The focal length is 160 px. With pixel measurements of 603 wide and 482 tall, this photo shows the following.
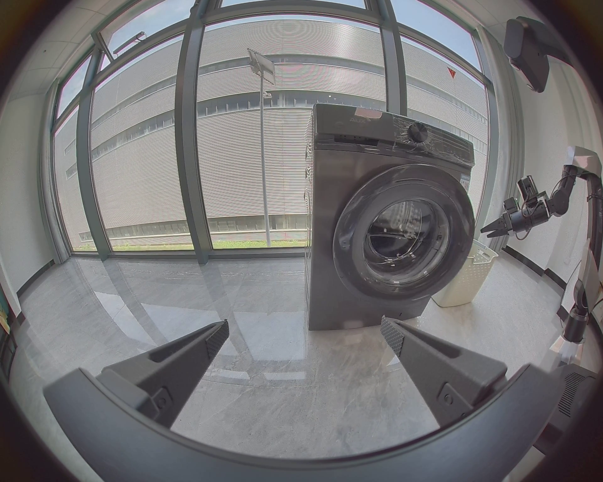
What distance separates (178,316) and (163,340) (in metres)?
0.16

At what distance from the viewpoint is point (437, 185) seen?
1.357ft

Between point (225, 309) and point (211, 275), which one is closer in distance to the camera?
point (225, 309)

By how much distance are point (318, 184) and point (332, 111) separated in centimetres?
19.1

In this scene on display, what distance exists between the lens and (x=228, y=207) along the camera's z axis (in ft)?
3.88

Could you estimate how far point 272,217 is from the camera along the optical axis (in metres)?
1.24

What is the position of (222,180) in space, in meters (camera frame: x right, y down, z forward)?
(-0.577, -0.441, 1.094)

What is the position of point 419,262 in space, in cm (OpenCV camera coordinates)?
(45.9, 8.4, 54.0)

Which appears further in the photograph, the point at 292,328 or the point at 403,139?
the point at 292,328

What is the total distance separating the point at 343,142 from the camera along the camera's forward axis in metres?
0.37

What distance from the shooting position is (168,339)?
22.33 inches

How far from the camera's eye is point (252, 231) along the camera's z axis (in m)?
1.28

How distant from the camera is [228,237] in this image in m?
1.29

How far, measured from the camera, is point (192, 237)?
3.559 ft

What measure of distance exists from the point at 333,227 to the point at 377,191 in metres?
0.16

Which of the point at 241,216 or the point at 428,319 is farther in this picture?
the point at 241,216

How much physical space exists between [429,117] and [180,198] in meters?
2.07
